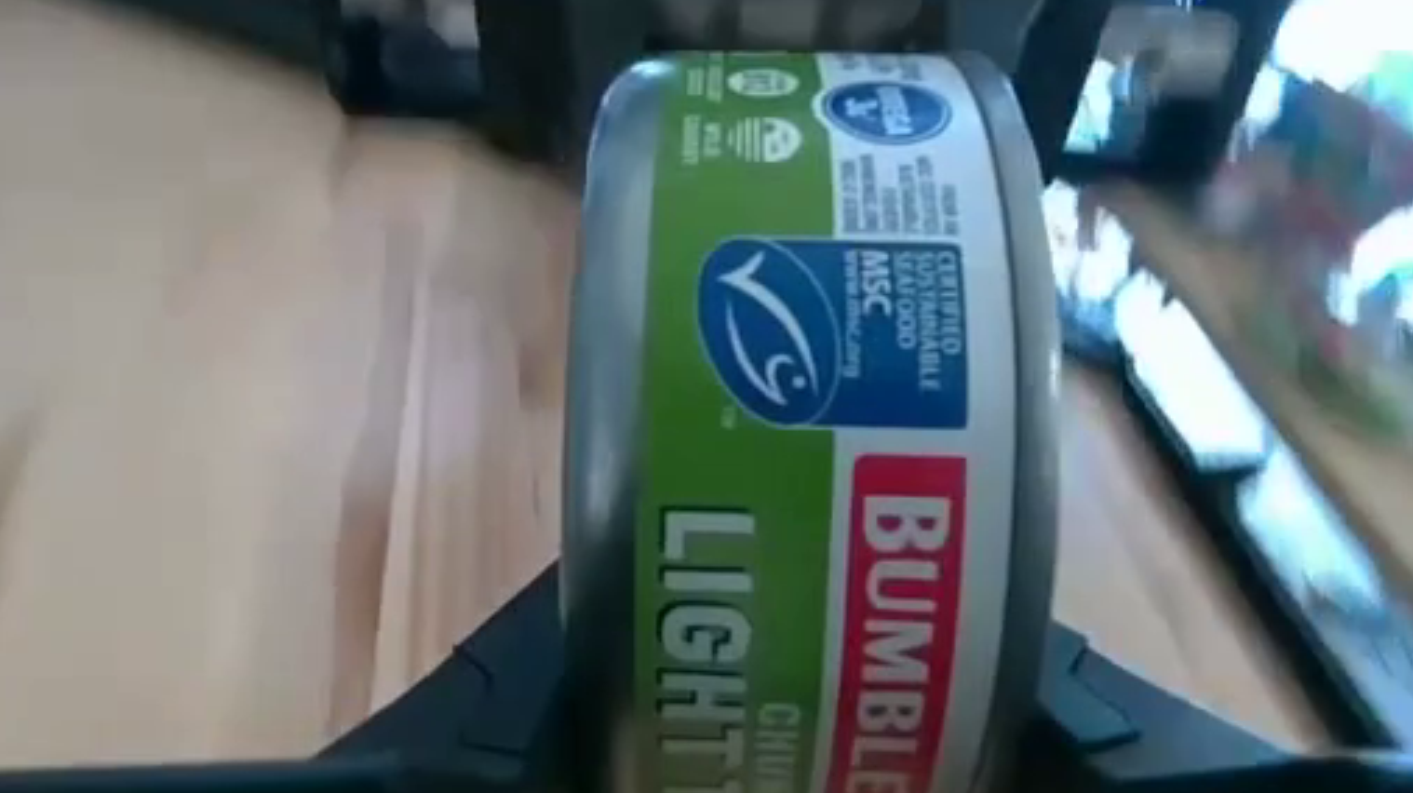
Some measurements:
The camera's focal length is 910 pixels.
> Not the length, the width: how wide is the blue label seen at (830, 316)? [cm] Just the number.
1.8
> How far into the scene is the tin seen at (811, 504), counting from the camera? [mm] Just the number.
62
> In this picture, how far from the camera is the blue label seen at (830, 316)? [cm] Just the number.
6.4
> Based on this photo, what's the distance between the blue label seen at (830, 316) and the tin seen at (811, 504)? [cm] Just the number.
1.3
